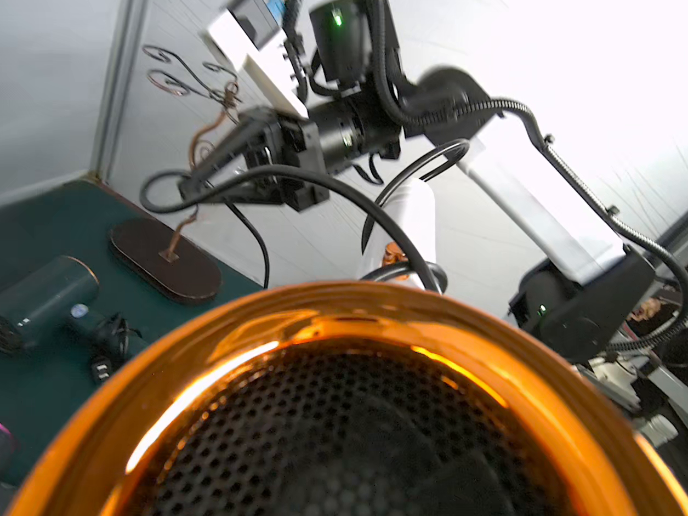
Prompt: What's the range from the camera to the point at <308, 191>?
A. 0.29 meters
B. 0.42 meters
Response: A

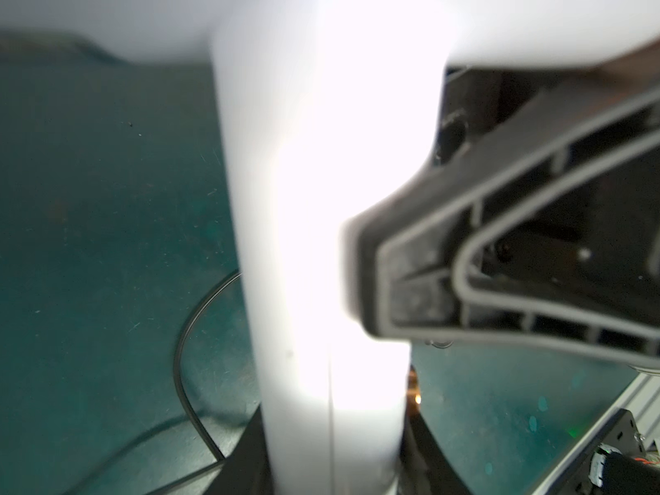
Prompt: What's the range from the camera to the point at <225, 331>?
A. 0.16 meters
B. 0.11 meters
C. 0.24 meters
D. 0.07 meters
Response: C

